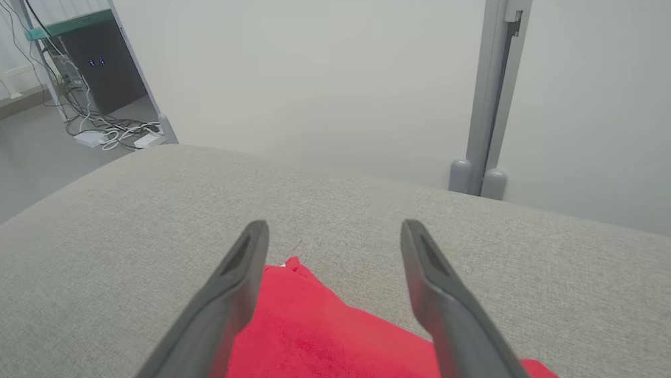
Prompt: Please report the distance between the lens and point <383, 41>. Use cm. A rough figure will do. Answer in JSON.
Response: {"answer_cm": 61}

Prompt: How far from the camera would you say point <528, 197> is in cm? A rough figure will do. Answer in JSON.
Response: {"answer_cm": 61}

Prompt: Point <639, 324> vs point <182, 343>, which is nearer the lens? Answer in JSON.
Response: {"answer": "point <182, 343>"}

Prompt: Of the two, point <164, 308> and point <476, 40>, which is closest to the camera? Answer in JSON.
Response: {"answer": "point <164, 308>"}

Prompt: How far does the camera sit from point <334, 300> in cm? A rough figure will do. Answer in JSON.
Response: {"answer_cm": 24}

